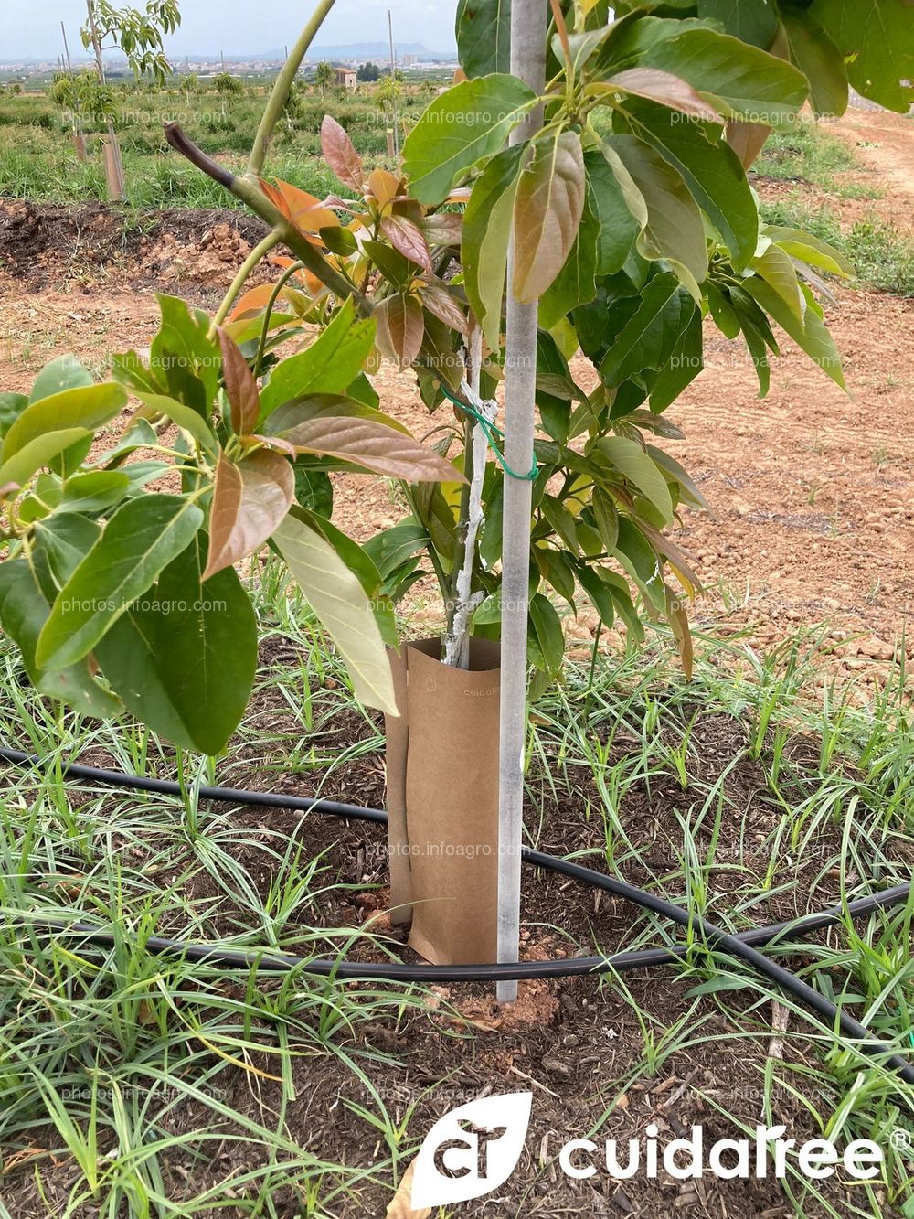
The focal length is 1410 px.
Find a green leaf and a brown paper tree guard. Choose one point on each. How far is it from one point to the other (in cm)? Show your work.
Green leaf: at (186, 654), depth ≈ 117.8 cm
Brown paper tree guard: at (445, 802), depth ≈ 172.8 cm
Offset across the image ≈ 29.0 cm
Depth offset = 172.8 - 117.8 = 55.0 cm
Straight-line distance = √(offset across the image² + depth offset²) = √(29.0² + 55.0²) = 62.2 cm
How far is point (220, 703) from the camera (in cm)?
118.2
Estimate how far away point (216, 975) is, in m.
1.701
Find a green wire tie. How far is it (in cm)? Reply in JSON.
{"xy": [492, 438], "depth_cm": 149.6}
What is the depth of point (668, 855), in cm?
199.7
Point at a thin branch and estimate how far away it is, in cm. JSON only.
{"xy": [267, 216], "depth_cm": 131.3}
